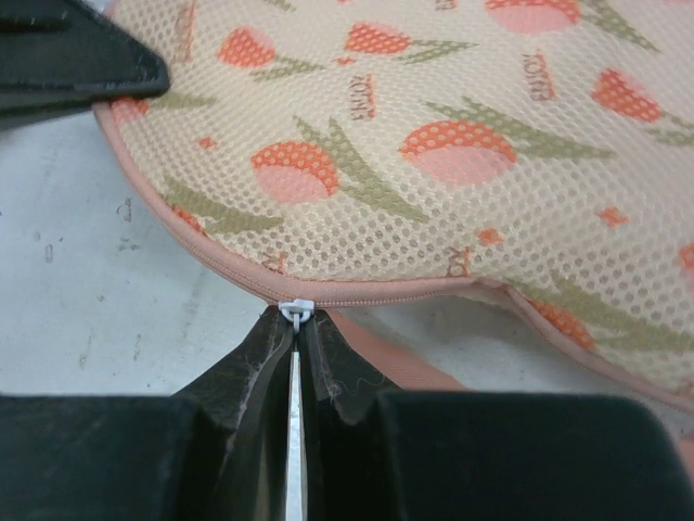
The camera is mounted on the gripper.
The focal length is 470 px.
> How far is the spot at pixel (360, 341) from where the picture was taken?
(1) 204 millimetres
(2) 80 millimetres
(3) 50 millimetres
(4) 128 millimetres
1
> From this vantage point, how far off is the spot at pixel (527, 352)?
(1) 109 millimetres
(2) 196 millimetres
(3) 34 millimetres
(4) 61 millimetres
2
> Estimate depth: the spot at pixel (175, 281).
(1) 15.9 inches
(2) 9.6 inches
2
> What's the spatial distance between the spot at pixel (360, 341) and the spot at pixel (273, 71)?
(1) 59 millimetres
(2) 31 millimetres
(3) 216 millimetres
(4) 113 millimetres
4
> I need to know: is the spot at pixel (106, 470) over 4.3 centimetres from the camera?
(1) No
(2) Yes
1
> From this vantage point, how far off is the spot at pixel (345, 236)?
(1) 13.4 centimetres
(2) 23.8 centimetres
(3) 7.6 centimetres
1
